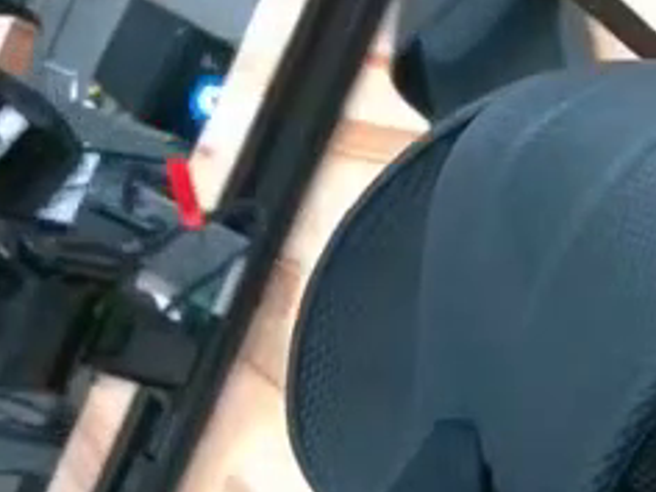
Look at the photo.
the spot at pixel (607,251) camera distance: 3.5 inches.
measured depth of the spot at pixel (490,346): 4.1 inches.
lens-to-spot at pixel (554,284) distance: 3.8 inches.
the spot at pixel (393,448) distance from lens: 5.3 inches.
